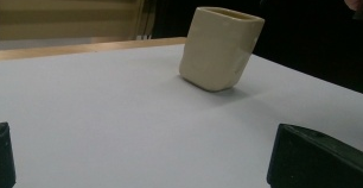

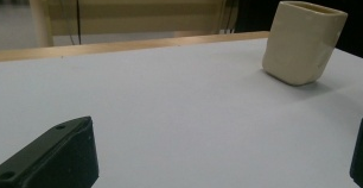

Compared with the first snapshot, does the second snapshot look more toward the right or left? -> left
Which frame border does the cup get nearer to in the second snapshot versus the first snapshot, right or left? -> right
